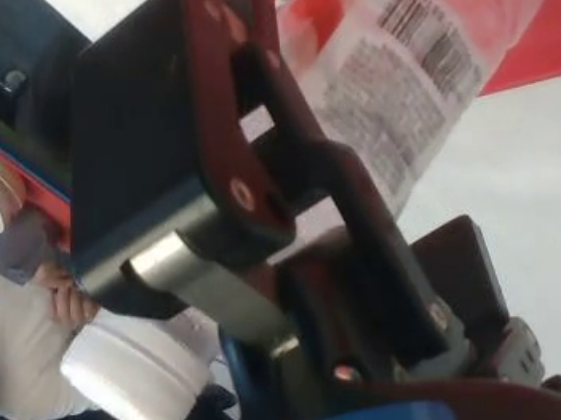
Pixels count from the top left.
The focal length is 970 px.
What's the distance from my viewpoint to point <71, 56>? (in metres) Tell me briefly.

The estimated depth of point <71, 56> from the camera is 1.681 m.

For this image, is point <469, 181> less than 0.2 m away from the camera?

no

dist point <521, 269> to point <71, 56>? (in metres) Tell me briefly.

The Euclidean distance from point <521, 269> to point <71, 56> measures 1.245 m.

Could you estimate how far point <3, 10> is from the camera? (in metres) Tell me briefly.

The depth of point <3, 10> is 2.755 m.

